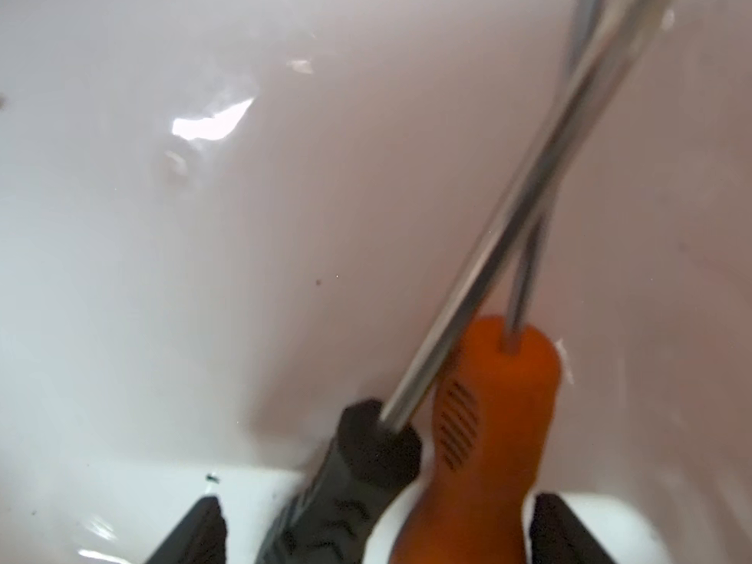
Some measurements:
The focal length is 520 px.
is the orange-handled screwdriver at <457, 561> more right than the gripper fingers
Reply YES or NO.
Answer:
YES
